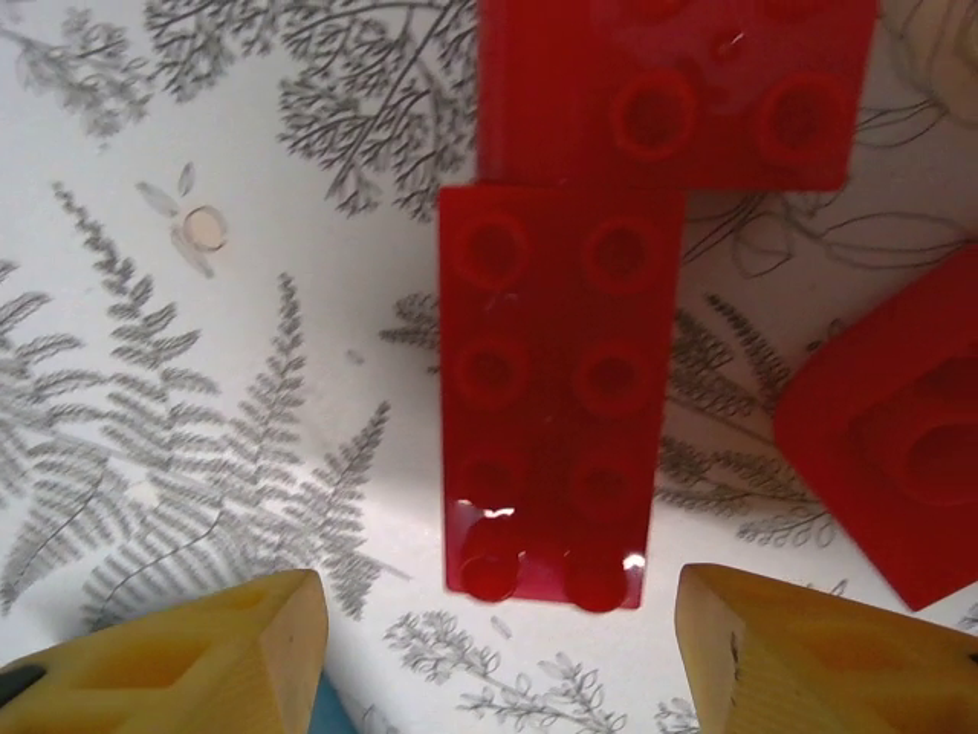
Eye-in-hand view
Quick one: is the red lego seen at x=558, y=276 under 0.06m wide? Yes
